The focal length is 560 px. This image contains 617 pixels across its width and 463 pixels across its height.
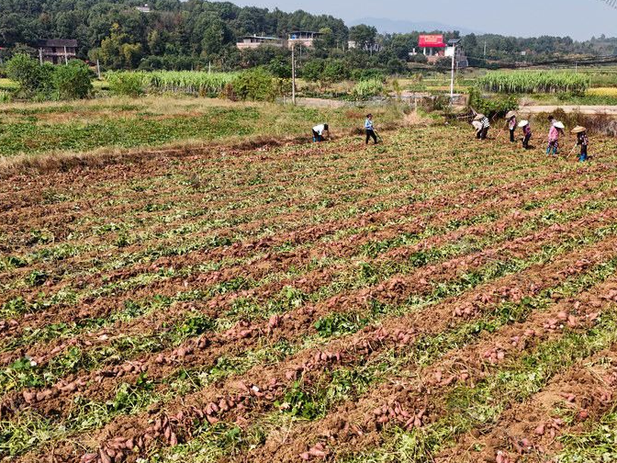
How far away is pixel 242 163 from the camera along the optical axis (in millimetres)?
20866

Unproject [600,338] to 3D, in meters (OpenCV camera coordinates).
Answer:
(3.98, 1.45, 7.44)

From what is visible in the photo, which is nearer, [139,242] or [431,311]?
[431,311]

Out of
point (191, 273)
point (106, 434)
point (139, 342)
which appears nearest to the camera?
point (106, 434)

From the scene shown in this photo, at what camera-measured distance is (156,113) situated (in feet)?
125

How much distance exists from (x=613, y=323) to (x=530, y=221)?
5222 millimetres

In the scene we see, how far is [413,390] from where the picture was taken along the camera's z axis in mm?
6434

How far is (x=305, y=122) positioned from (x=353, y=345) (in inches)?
1125

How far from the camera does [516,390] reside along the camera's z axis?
6.43 metres

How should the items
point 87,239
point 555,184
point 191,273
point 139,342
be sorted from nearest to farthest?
point 139,342
point 191,273
point 87,239
point 555,184

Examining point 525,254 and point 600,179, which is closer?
point 525,254

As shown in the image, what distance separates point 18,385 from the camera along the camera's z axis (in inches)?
275

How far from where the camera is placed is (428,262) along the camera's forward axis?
410 inches

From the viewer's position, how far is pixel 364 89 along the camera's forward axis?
60897mm

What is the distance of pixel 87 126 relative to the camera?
31.1 meters

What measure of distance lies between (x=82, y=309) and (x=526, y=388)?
6542 mm

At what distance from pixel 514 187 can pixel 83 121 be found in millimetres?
25967

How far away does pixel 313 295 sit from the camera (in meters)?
9.14

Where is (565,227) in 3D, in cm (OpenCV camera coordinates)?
(570, -9, 1215)

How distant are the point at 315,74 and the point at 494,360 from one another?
2983 inches

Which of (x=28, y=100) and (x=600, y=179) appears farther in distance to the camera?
(x=28, y=100)

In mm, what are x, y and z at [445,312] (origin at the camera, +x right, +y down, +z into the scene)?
(2059, 1214, 8325)

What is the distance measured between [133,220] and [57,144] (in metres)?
13.0
